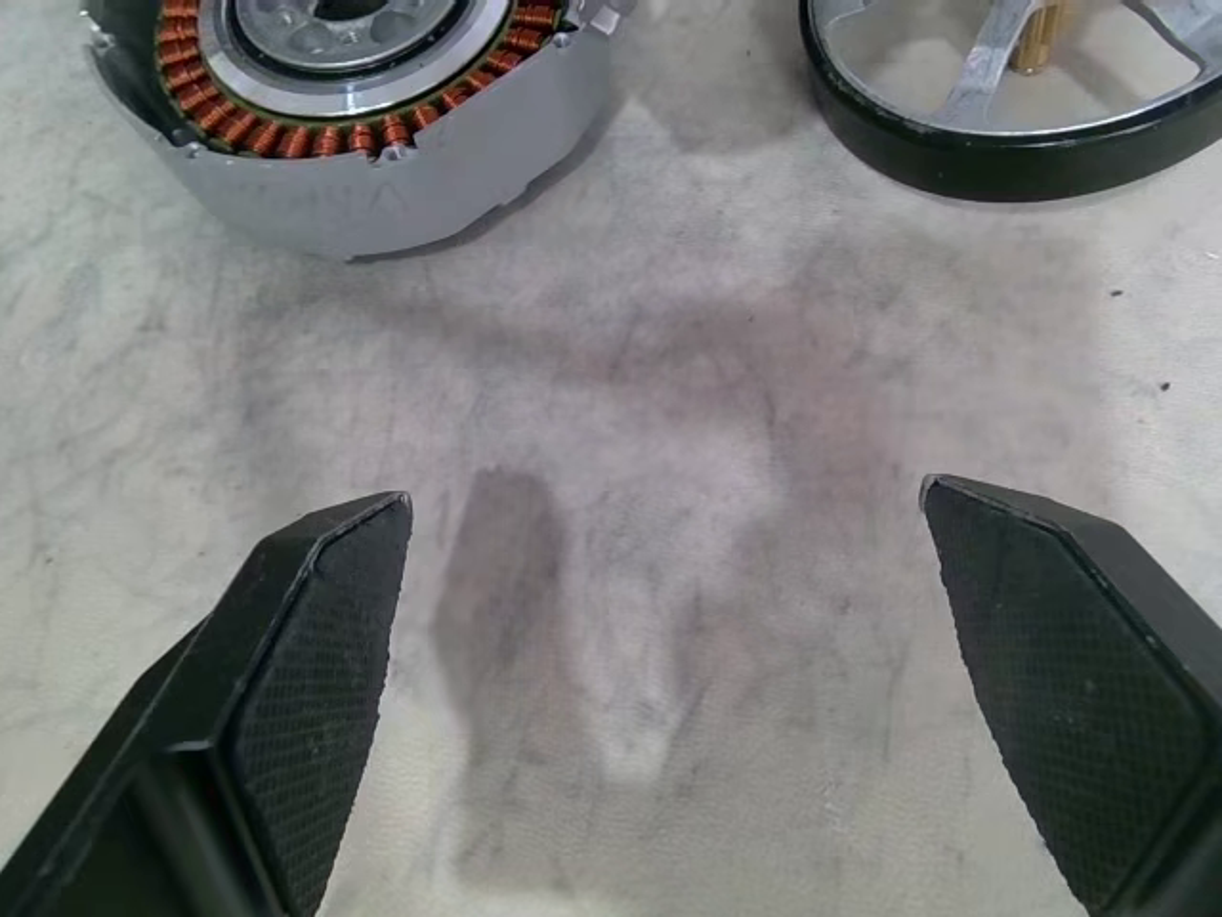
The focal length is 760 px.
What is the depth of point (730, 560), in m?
0.122
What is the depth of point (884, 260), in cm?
14.0
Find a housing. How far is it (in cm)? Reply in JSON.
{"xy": [365, 115], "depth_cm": 12.6}
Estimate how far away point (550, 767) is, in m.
0.114
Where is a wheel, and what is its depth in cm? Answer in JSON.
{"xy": [1012, 115], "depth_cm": 14.5}
